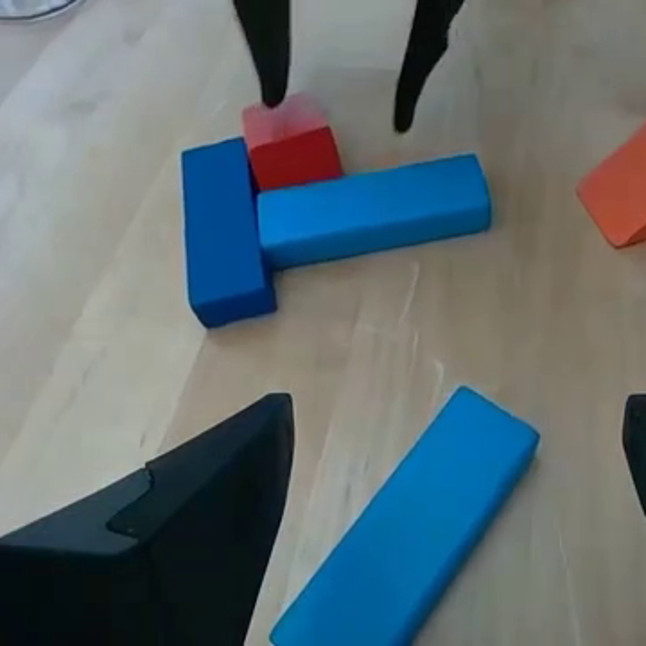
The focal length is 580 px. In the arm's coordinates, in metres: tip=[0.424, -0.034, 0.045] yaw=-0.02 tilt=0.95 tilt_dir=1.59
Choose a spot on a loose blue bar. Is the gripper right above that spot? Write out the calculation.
Loose blue bar: pixel (408, 521)
Going straight down, the gripper lands at: (453, 493)
Offset right in the picture ≈ -0.011 m
Offset up in the picture ≈ -0.006 m
Picture right, in the arm's axes = (cos(yaw), sin(yaw)) = (cos(-0.02), sin(-0.02)) = (1.000, -0.020)
Picture up, in the arm's axes = (-sin(yaw), cos(yaw)) = (0.020, 1.000)
Move = offset right * picture right + offset up * picture up = -0.011 * (1.000, -0.020) + (-0.006) * (0.020, 1.000) = (-0.011, -0.006) m
New position = tip + move = (0.424, -0.034) + (-0.011, -0.006) = (0.413, -0.040) m
Length of the move = sqrt((-0.011)^2 + (-0.006)^2) = 0.013 m
Lined up (within 0.02 m)? 0.013 < 0.02, so yes
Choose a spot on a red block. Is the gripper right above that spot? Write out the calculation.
Red block: pixel (295, 153)
Going straight down, the gripper lands at: (453, 493)
Offset right in the picture ≈ -0.049 m
Offset up in the picture ≈ 0.115 m
Picture right, in the arm's axes = (cos(yaw), sin(yaw)) = (cos(-0.02), sin(-0.02)) = (1.000, -0.020)
Picture up, in the arm's axes = (-sin(yaw), cos(yaw)) = (0.020, 1.000)
Move = offset right * picture right + offset up * picture up = -0.049 * (1.000, -0.020) + 0.115 * (0.020, 1.000) = (-0.047, 0.116) m
New position = tip + move = (0.424, -0.034) + (-0.047, 0.116) = (0.377, 0.082) m
Length of the move = sqrt((-0.047)^2 + 0.116^2) = 0.125 m
Lined up (within 0.02 m)? 0.125 >= 0.02, so no
